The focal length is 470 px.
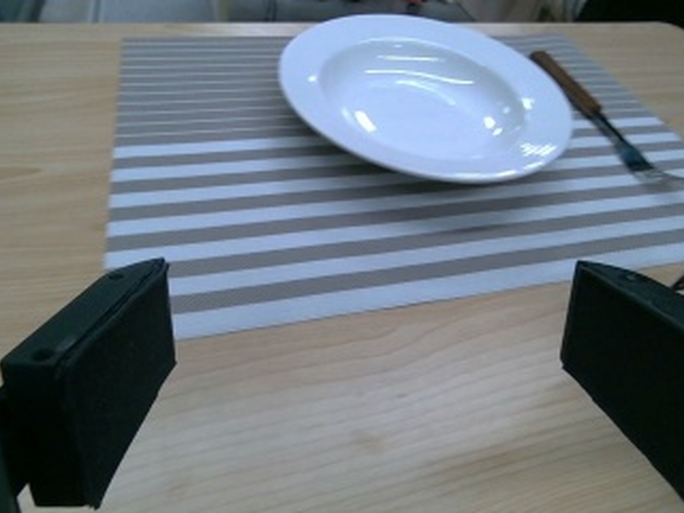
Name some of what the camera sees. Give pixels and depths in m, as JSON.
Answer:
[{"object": "grey-and-white striped placemat", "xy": [302, 234], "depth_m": 0.275}]

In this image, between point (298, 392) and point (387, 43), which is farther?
point (387, 43)

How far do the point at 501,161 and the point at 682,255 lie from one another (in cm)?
13.8

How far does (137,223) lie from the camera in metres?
0.263

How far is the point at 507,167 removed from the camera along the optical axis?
0.940 ft

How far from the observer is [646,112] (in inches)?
16.69

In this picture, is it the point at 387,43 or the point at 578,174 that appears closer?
the point at 578,174

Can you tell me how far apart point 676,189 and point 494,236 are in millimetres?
171

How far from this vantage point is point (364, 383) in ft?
0.728

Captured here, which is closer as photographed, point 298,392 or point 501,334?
point 298,392

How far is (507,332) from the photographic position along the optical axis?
0.827 feet

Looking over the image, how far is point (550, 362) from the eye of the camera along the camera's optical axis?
0.244 meters

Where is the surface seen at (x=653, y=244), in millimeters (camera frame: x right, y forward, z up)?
(206, 312, 8)

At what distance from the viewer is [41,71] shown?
346 millimetres

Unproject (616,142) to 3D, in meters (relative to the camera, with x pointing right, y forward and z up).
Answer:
(0.223, 0.383, 0.093)

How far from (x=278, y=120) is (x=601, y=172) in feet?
0.808

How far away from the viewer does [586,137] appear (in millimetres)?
383

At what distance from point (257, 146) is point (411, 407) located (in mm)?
202
